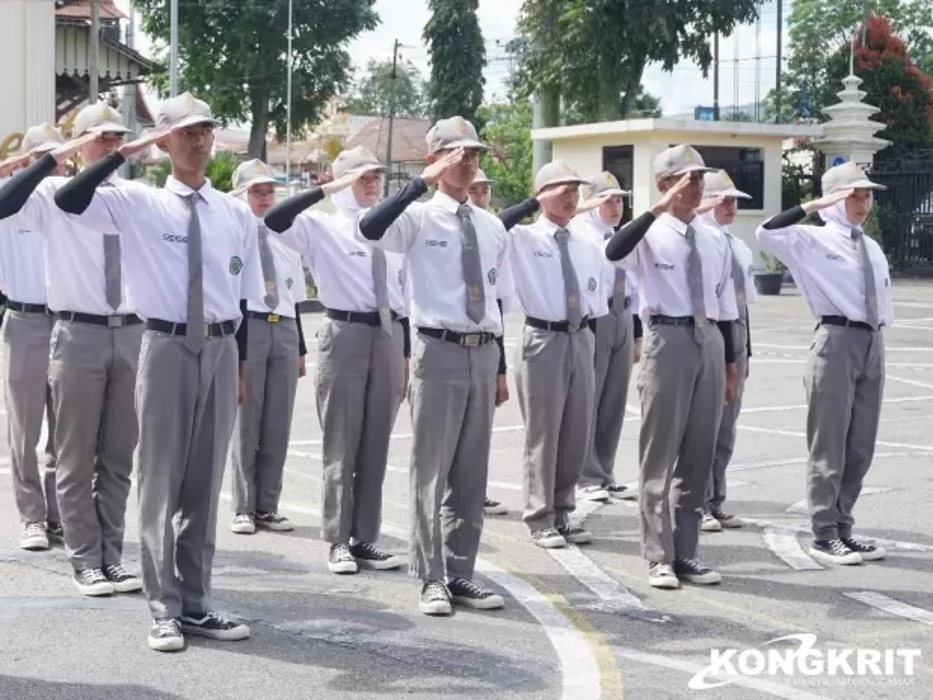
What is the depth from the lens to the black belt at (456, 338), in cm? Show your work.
Edge pixels: (417, 332), (496, 339)
Real size across the view ≈ 40.7 cm
Apparent size = √((496 − 417)² + (339 − 332)²) = 79 px
Focal length ≈ 1610 px
Depth = focal length × real size / apparent size = 1610 × 40.7 / 79 = 829.5 cm
